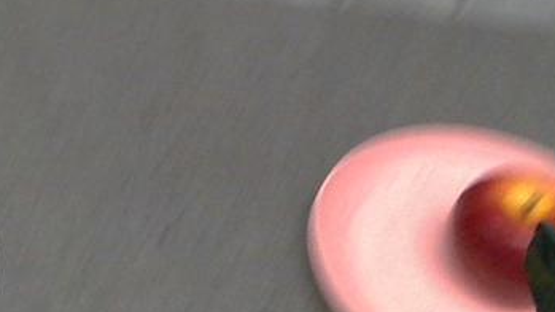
Hey, the gripper's getting a bit close to the plate at (396, 287) — which way should it scoot sideways to line up?
Answer:
right
In the picture, would the apple be moved right or left to get to the plate at (396, 287)?
Answer:
left
After the gripper moves 0.088 m in its pointing direction, are the fingertips beyond the point level with the apple? Reply YES or NO.
Answer:
NO
Given the plate at (396, 287), is the apple down or up from it in the picture?
Answer:
up
